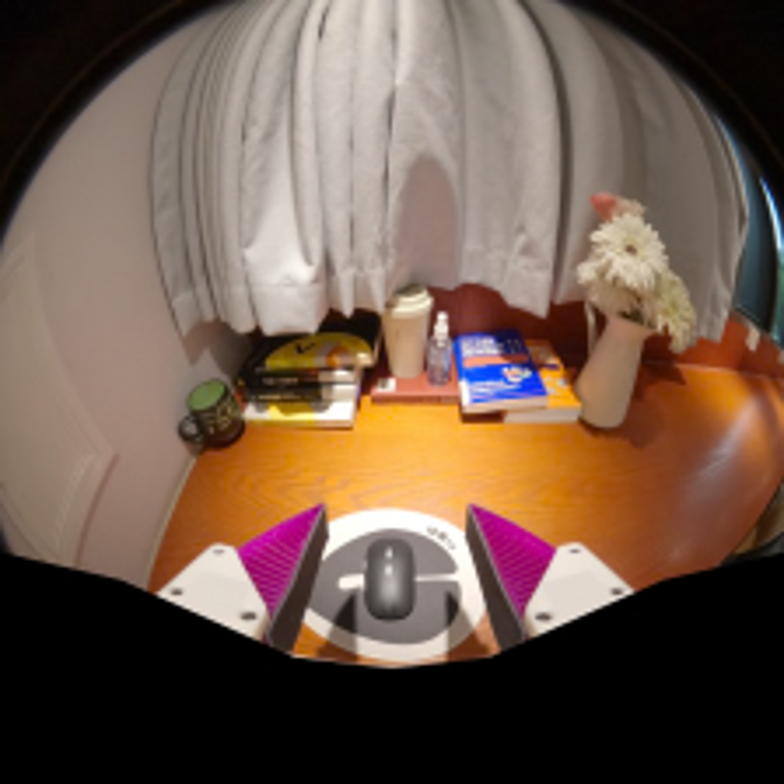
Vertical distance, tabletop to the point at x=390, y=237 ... 29.5 cm
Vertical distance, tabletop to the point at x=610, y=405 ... 5.4 cm
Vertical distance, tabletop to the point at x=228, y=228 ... 35.5 cm
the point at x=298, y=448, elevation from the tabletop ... 0.0 cm
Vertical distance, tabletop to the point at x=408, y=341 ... 11.0 cm
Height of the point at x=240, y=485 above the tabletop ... 0.0 cm
